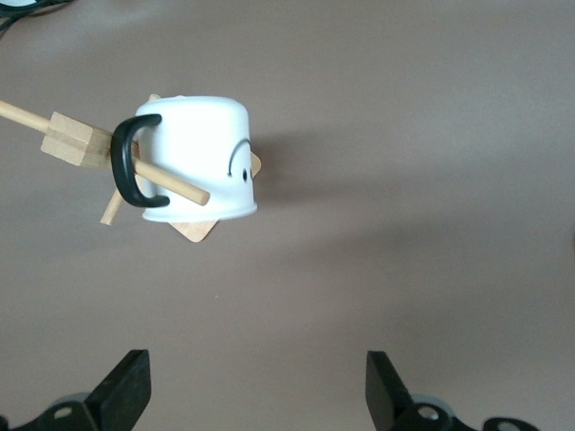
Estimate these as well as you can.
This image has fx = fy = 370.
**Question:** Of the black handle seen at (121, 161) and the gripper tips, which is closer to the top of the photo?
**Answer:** the black handle seen at (121, 161)

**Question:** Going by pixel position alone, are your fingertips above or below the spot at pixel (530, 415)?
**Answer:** above

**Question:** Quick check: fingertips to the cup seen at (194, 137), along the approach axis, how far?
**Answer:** about 0.097m

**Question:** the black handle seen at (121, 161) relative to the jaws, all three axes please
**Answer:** 0.091m left / 0.100m up / 0.077m forward

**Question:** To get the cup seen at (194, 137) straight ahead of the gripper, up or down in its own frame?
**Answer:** up

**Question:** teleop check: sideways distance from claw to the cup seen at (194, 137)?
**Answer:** 0.050m left

